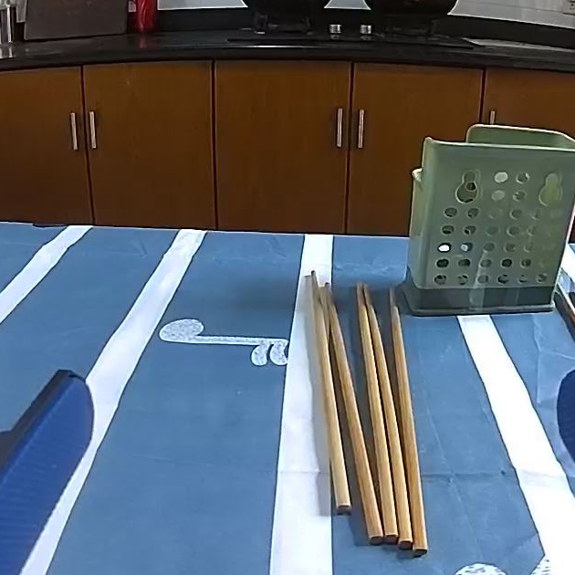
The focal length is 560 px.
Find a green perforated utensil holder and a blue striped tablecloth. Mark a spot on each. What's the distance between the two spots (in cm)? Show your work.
Green perforated utensil holder: at (494, 217), depth ≈ 40.7 cm
Blue striped tablecloth: at (166, 445), depth ≈ 28.5 cm
Difference in the image plane ≈ 24.8 cm
Depth difference = 40.7 − 28.5 = 12.2 cm
Straight-line distance = √(difference in the image plane² + depth difference²) = √(24.8² + 12.2²) = 27.6 cm
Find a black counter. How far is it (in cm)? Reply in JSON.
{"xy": [330, 46], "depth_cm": 143.3}
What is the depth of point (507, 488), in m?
0.262
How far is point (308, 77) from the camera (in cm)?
145.0
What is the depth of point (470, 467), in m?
0.277
